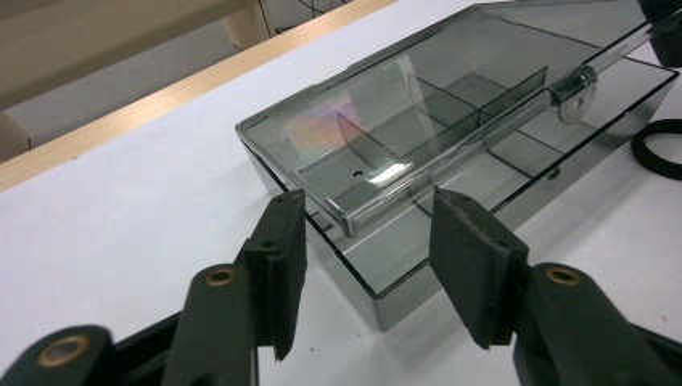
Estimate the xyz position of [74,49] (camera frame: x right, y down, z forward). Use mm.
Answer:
(-976, -531, 1271)

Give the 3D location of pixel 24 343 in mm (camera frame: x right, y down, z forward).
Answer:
(-162, 77, 178)

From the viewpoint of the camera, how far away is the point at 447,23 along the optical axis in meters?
0.233

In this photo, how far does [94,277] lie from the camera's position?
0.200m

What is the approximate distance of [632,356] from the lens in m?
0.050

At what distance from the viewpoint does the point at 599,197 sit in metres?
0.178

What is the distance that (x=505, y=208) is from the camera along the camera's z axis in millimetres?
122

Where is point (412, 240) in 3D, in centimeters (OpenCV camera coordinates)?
(3.6, 2.4, 17.7)

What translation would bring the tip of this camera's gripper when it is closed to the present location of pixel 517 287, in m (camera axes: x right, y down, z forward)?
(0.027, 0.012, -0.041)

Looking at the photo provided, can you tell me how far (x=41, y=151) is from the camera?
0.348m

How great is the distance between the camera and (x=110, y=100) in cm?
190.9

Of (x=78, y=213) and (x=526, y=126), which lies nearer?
(x=526, y=126)

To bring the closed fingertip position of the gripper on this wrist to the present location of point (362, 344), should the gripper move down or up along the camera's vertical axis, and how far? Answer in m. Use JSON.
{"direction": "down", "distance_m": 0.058}

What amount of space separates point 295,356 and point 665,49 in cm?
20.9

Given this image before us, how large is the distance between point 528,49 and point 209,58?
2168 millimetres

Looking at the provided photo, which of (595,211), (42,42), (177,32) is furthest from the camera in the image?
(177,32)

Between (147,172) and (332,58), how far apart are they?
7.40 inches

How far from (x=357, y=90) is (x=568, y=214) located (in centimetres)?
13.4

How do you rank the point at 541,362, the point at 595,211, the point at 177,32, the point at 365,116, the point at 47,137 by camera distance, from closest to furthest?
the point at 541,362
the point at 595,211
the point at 365,116
the point at 177,32
the point at 47,137

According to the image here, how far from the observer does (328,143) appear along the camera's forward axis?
22.4 centimetres

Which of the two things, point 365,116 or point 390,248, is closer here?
point 390,248

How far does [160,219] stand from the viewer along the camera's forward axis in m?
0.222

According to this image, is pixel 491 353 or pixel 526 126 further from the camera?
pixel 526 126

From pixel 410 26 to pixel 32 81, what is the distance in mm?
1514

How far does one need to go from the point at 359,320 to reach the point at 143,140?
0.238 m

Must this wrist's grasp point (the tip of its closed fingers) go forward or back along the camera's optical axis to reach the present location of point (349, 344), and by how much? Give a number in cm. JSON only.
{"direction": "forward", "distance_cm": 3.7}

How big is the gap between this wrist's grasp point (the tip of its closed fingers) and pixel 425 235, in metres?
0.074
